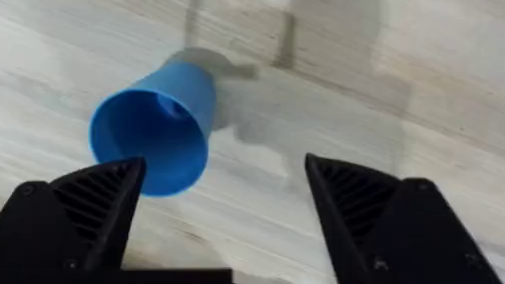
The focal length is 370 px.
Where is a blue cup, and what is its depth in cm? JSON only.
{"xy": [150, 123], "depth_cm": 30.8}
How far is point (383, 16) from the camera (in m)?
0.272
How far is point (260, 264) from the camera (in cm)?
39.1
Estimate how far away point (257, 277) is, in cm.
40.0
